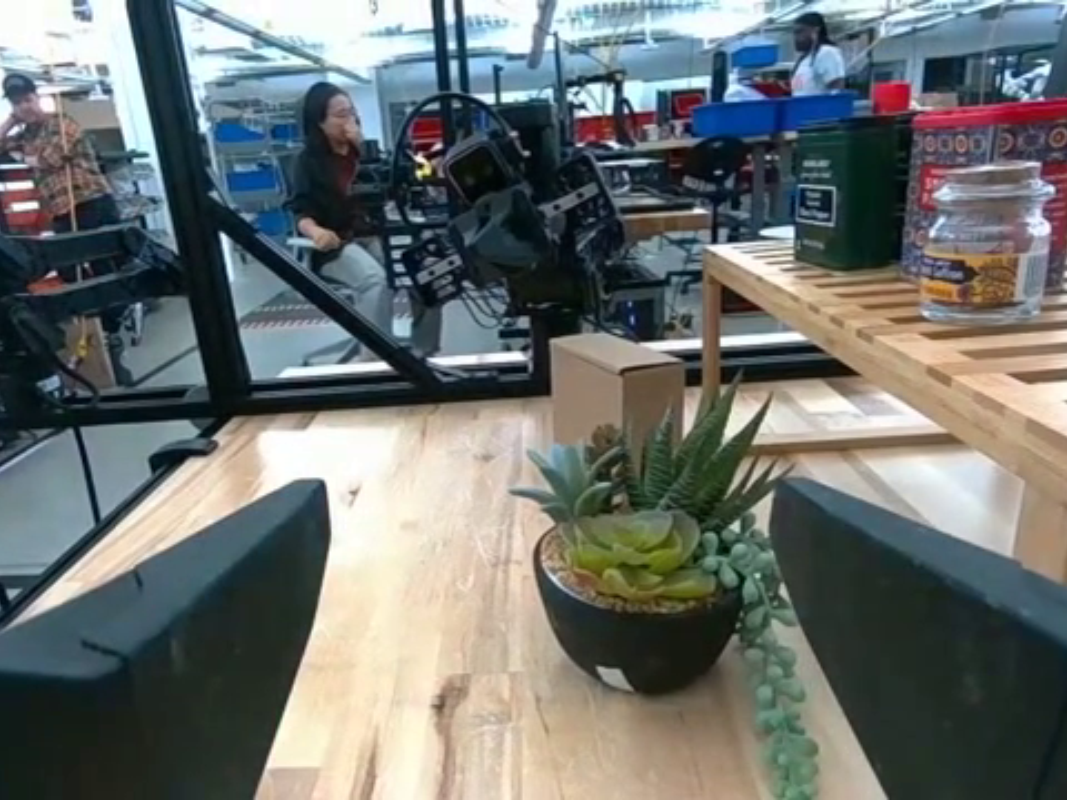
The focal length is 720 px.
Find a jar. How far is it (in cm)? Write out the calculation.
Pixel: (990, 234)
Edges: (981, 323), (989, 165)
Apparent size = √((989 − 981)² + (323 − 165)²) = 158 px
Real size ≈ 5.9 cm
Distance = focal length × real size ÷ apparent size = 720 × 5.9 ÷ 158 = 26.9 cm
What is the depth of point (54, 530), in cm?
267.8
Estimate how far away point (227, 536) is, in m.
0.082
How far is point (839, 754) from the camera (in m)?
0.301
